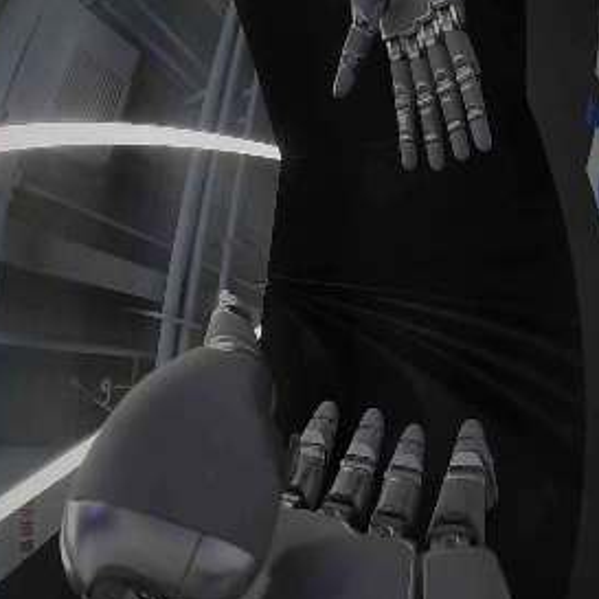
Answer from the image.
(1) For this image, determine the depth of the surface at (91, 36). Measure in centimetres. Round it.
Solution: 173
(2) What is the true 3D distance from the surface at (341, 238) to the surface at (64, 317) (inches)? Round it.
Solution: 77
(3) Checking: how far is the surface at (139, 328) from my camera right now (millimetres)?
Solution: 2189
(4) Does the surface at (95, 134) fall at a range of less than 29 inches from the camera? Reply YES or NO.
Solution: NO.
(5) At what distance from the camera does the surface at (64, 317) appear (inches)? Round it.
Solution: 69
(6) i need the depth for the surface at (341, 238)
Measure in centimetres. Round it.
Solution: 137
